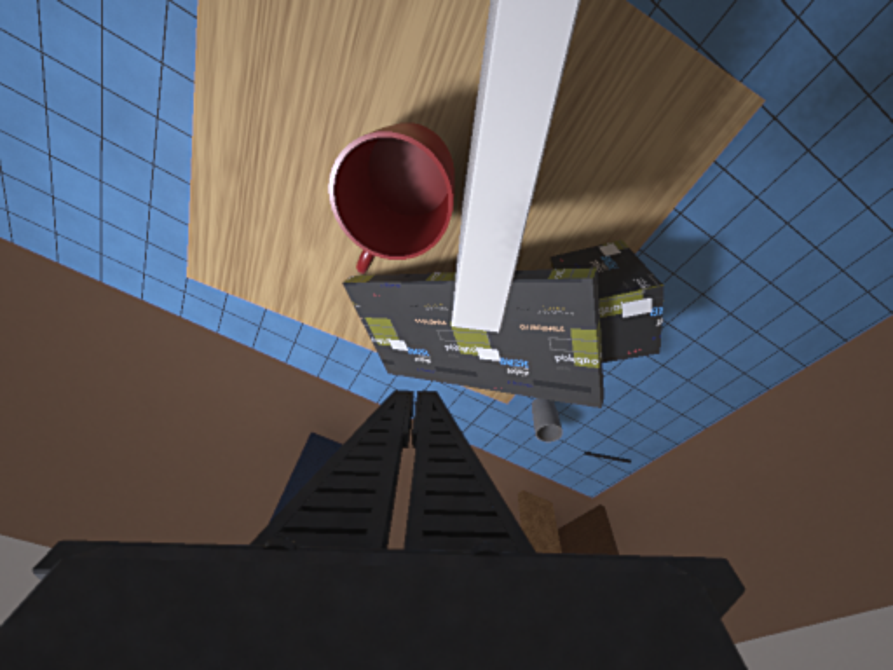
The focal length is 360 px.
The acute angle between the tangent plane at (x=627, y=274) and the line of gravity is 0 deg.
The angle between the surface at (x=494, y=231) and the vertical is 90 deg.
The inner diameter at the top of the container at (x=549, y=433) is 1.2 inches.
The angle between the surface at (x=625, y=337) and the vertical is 90 deg.
